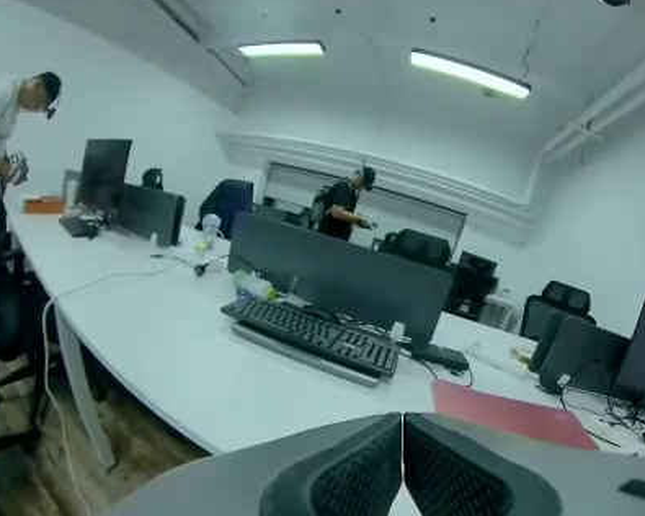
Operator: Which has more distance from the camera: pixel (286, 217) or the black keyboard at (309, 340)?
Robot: Pixel (286, 217) is further away.
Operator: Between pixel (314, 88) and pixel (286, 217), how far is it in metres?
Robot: Close to 2.23 meters.
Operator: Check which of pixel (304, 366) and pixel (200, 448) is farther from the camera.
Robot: Probably pixel (304, 366).
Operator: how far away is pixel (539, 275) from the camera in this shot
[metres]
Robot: About 2.23 meters.
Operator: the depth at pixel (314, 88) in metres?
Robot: Around 3.94 meters.
